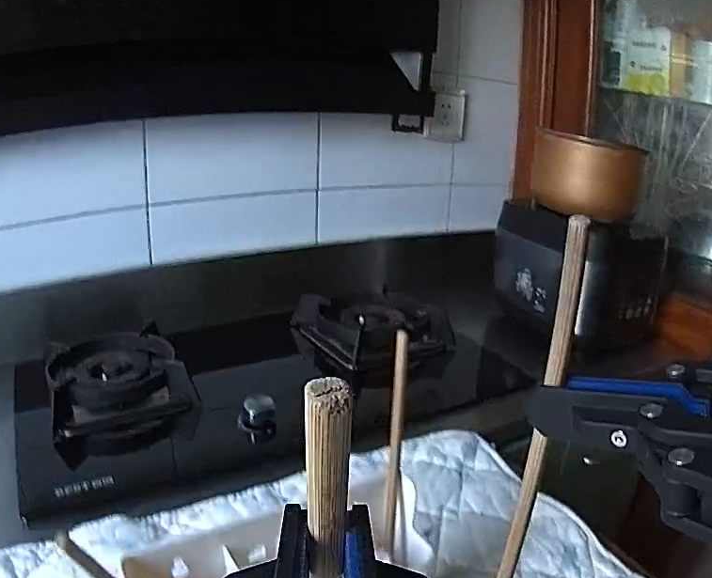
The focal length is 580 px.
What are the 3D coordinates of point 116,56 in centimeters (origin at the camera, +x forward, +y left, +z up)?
(79.9, 36.2, 37.3)

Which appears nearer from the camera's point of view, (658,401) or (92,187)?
(658,401)

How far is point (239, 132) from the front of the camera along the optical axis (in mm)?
1004

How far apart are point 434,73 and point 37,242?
841 millimetres

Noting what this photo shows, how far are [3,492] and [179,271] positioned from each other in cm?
52.3

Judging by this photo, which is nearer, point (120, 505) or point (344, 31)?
point (120, 505)

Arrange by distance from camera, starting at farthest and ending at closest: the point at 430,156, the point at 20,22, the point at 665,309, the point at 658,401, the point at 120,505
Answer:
the point at 430,156 → the point at 665,309 → the point at 20,22 → the point at 120,505 → the point at 658,401

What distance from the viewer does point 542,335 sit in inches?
41.21

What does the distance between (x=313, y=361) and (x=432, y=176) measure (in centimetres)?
54.3

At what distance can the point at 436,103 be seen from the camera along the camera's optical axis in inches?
46.57

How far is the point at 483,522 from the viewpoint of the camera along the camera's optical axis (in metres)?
0.53

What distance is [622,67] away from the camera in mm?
1118

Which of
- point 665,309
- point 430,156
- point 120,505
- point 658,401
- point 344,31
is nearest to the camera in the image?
point 658,401

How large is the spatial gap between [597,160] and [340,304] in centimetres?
51.1

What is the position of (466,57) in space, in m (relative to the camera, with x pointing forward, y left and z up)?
(1.199, -0.245, 0.516)

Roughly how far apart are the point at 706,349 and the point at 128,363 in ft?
3.36

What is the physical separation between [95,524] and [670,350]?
104.0 cm

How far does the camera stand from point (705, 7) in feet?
3.01

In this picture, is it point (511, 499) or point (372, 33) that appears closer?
point (511, 499)

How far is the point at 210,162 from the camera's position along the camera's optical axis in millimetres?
992

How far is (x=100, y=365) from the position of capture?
769 millimetres

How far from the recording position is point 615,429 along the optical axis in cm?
15.9

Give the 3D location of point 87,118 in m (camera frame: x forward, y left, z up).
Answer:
(0.802, 0.406, 0.275)
